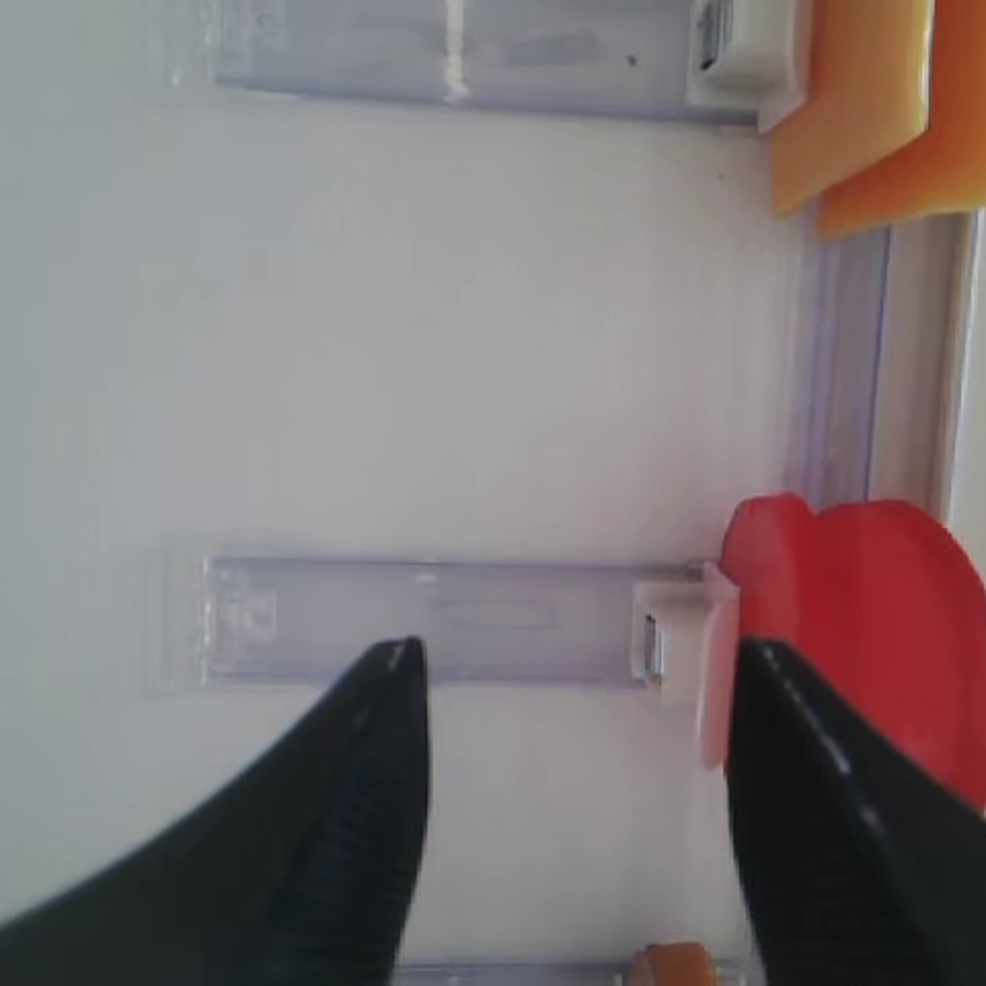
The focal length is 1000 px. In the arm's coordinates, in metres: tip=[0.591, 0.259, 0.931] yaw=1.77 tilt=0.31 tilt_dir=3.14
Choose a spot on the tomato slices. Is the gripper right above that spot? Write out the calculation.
Tomato slices: pixel (882, 639)
Spot straight below the gripper: (537, 512)
Gap right in the image ≈ 0.070 m
Gap up in the image ≈ -0.018 m
Image right, in the arm's axes = (cos(yaw), sin(yaw)) = (cos(1.77), sin(1.77)) = (-0.198, 0.980)
Image up, in the arm's axes = (-sin(yaw), cos(yaw)) = (-0.980, -0.198)
Move = gap right · image right + gap up · image up = 0.070 · (-0.198, 0.980) + (-0.018) · (-0.980, -0.198) = (0.004, 0.072) m
New position = tip + move = (0.591, 0.259) + (0.004, 0.072) = (0.595, 0.331) m
Length of the move = √(0.004² + 0.072²) = 0.072 m
Lined up (within 0.02 m)? 0.072 ≥ 0.02, so no
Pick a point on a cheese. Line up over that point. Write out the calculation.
Cheese: pixel (902, 105)
Spot straight below the gripper: (537, 512)
Gap right in the image ≈ 0.062 m
Gap up in the image ≈ 0.084 m
Image right, in the arm's axes = (cos(yaw), sin(yaw)) = (cos(1.77), sin(1.77)) = (-0.198, 0.980)
Image up, in the arm's axes = (-sin(yaw), cos(yaw)) = (-0.980, -0.198)
Move = gap right · image right + gap up · image up = 0.062 · (-0.198, 0.980) + 0.084 · (-0.980, -0.198) = (-0.095, 0.044) m
New position = tip + move = (0.591, 0.259) + (-0.095, 0.044) = (0.496, 0.303) m
Length of the move = √((-0.095)² + 0.044²) = 0.105 m
Lined up to begin with (within 0.02 m)? 0.105 ≥ 0.02, so no
